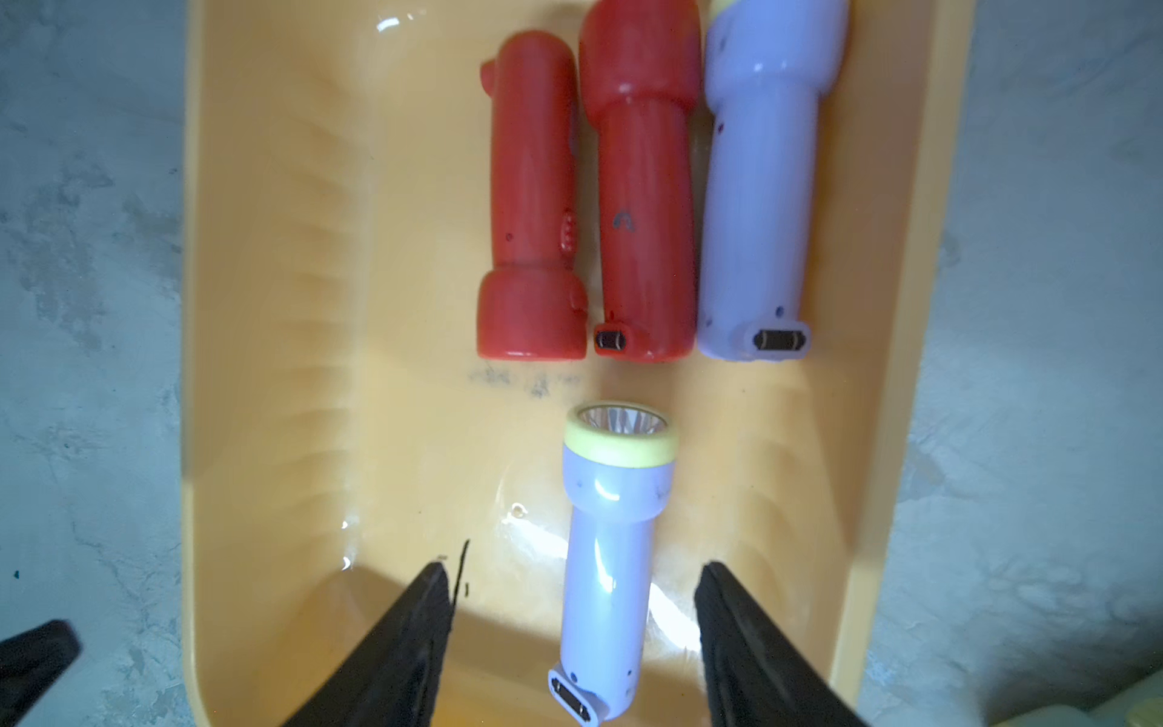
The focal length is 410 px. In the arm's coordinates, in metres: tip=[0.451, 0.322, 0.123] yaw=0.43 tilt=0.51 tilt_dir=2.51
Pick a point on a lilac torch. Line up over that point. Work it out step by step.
Lilac torch: pixel (611, 553)
Spot straight below the gripper: (616, 505)
Error right in the picture ≈ -0.002 m
Error up in the picture ≈ -0.020 m
Picture right, in the arm's axes = (cos(yaw), sin(yaw)) = (cos(0.43), sin(0.43)) = (0.909, 0.417)
Picture up, in the arm's axes = (-sin(yaw), cos(yaw)) = (-0.417, 0.909)
Move = error right × picture right + error up × picture up = -0.002 × (0.909, 0.417) + (-0.020) × (-0.417, 0.909) = (0.007, -0.019) m
New position = tip + move = (0.451, 0.322) + (0.007, -0.019) = (0.458, 0.303) m
Length of the move = √(0.007² + (-0.019)²) = 0.02025 m
Lined up before moving (within 0.02 m)? 0.02025 ≥ 0.02, so no
